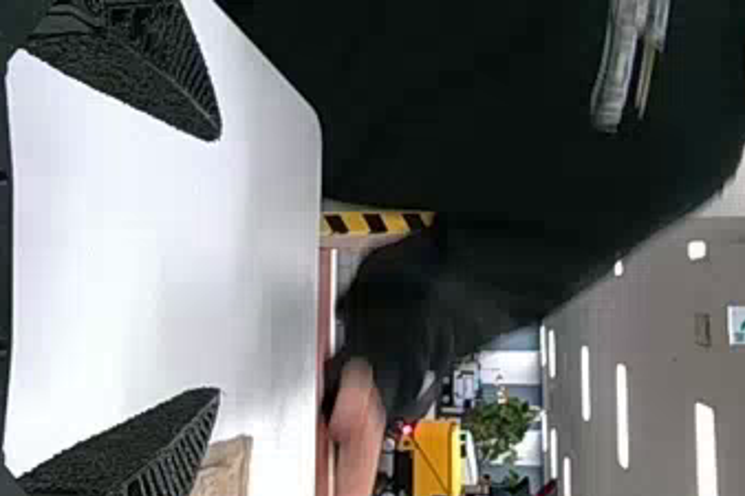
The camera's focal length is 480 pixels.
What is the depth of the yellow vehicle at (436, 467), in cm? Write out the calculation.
Actual size ≈ 61.0 cm
Opposite edges: (396, 464), (462, 469)
Size in pixels = √((462 − 396)² + (469 − 464)²) = 66 px
Distance = focal length × actual size / size in pixels = 480 × 61.0 / 66 = 443.6 cm
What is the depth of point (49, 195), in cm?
25.3
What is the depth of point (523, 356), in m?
12.593
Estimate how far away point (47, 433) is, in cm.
25.0
